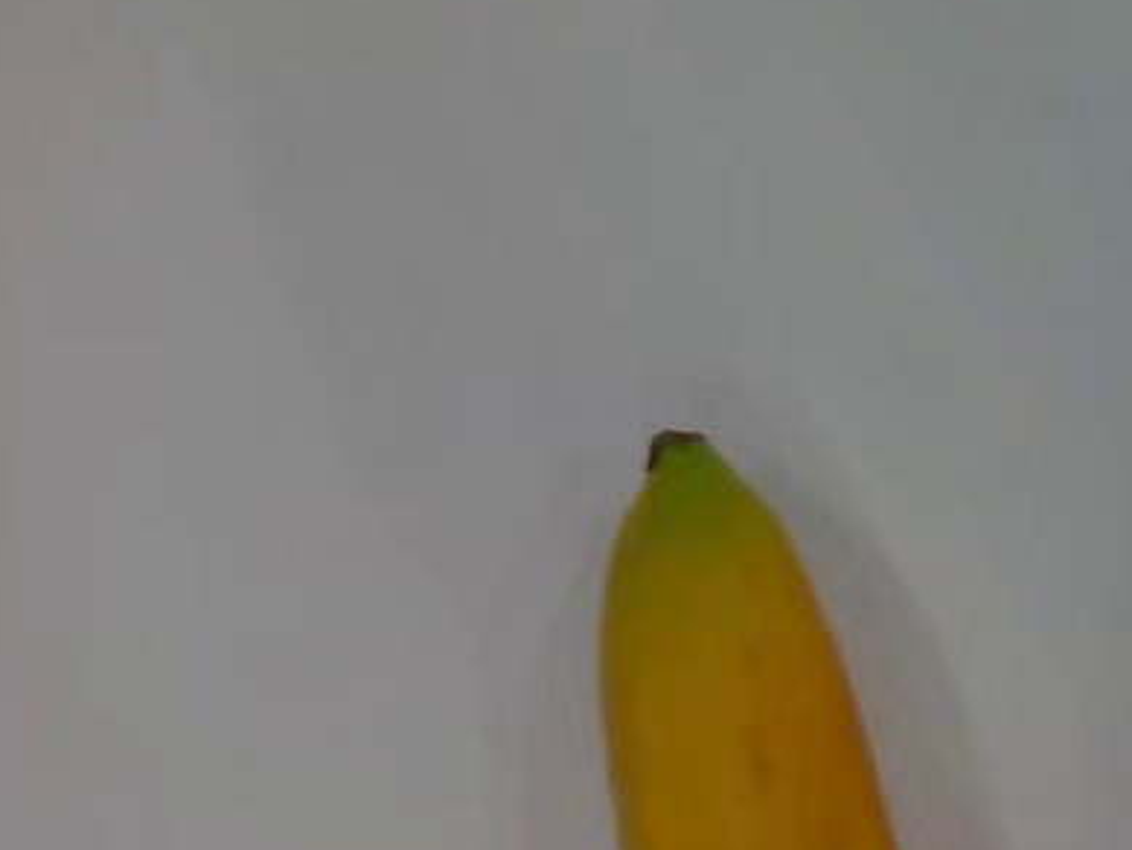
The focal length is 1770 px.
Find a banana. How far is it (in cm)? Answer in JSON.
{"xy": [740, 767], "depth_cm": 22.6}
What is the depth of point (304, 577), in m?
0.281
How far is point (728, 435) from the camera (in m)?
0.283
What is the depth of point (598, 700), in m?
0.262
